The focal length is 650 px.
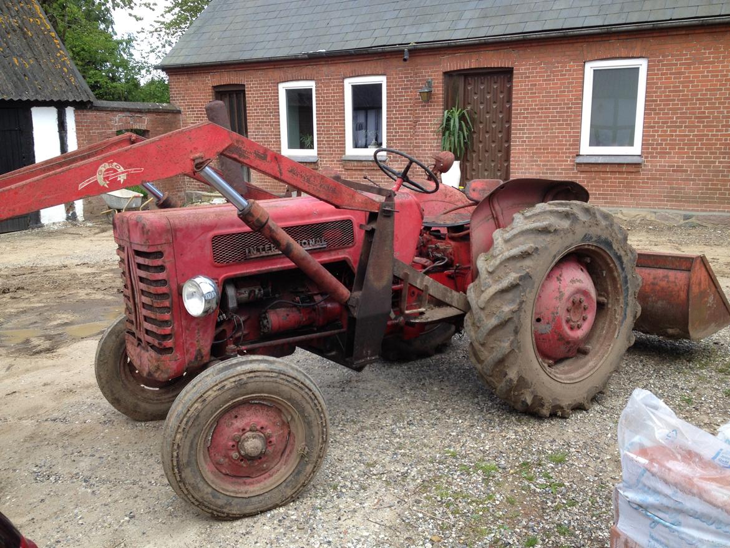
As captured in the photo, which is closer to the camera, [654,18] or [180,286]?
[180,286]

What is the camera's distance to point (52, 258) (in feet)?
31.1

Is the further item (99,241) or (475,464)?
(99,241)

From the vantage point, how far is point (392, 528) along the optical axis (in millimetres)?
2625

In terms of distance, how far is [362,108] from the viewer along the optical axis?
1339cm

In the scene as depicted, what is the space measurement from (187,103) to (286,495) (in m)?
14.0

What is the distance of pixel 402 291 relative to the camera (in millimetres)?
3578

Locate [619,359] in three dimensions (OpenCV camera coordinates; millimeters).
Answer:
(1499, 501, 3812)

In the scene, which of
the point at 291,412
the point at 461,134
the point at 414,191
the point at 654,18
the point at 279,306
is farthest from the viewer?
the point at 461,134

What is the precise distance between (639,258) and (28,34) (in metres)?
13.0

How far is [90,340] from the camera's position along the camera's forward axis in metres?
5.45

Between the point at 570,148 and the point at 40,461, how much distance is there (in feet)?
32.4

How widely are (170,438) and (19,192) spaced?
41.7 inches

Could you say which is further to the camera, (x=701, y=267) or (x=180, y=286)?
(x=701, y=267)

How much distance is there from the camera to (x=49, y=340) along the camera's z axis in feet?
18.0

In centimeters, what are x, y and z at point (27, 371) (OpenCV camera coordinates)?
(-246, 71, 473)

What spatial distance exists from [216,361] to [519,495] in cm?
155

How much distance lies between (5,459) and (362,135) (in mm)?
11014

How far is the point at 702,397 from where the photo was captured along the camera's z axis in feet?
12.6

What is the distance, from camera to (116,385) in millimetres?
3582

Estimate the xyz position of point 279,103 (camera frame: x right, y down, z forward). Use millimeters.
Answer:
(-1870, -3719, 14125)

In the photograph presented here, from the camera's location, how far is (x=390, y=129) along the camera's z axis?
13.0 meters

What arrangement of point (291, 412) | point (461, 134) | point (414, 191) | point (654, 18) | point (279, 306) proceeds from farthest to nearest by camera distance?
1. point (461, 134)
2. point (654, 18)
3. point (414, 191)
4. point (279, 306)
5. point (291, 412)
